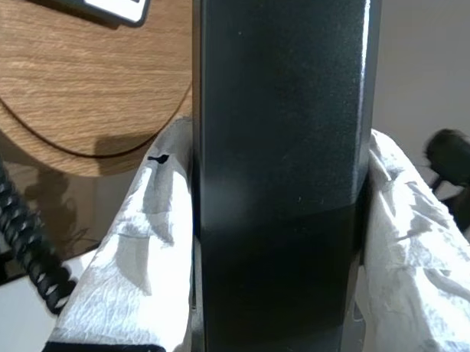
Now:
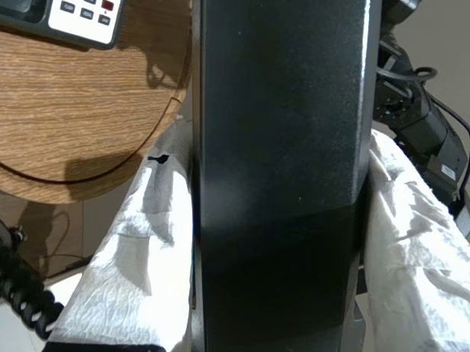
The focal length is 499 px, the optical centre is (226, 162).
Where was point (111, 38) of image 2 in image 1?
[140, 16]
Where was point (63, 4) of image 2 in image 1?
out of view
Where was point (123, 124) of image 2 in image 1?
[148, 103]
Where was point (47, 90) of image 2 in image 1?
[80, 65]
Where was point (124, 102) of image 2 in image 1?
[150, 82]
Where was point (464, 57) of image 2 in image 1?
out of view
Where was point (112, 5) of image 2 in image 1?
out of view
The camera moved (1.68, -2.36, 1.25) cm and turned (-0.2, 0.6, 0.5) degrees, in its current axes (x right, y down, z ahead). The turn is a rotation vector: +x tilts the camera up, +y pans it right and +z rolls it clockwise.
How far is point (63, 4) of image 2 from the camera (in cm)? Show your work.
In image 1: out of view, so can't triangulate
Estimated depth ≈ 35.8 cm
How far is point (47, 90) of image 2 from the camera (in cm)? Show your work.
In image 1: (80, 65)
Lens distortion: small
With the camera's turn undone = (80, 65) rotated by (0.2, -0.6, -0.5) degrees = (73, 64)
Parallax in x = 73 - 47 = 26 px
Pixels from centre = 73 - 226 = -153 px
Depth = (focal length * move right - pixels from centre * move ahead) / parallax = (499 * 1.68 - (-153) * 1.25) / 26 = (838.32 - (-191.25)) / 26 = 1029.57 / 26 = 39.6 cm
